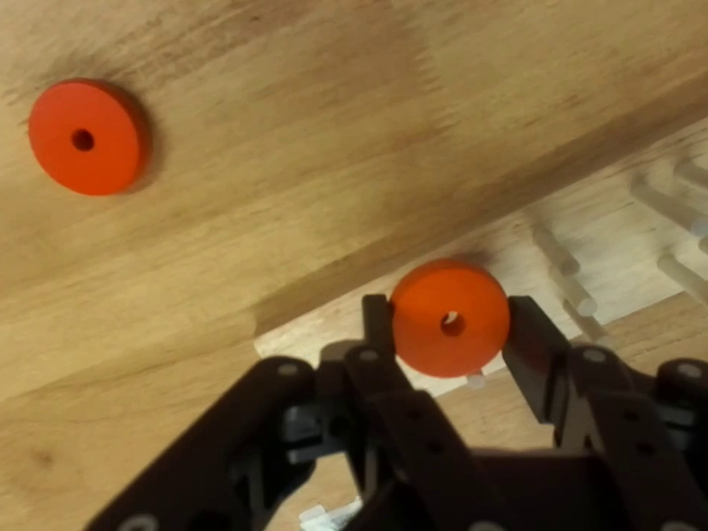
1. From the camera's point of view, how much farther is the spot at pixel column 275, row 407 than the spot at pixel column 192, row 492?
Something like 2 cm.
2. From the camera's point of view, how much farther is the wooden rack seen at column 317, row 324 than the orange disc seen at column 447, row 346?
Something like 3 cm.
3. From the camera's point of view, how much farther is the spot at pixel column 7, row 328 than the spot at pixel column 554, row 348?
Something like 8 cm.
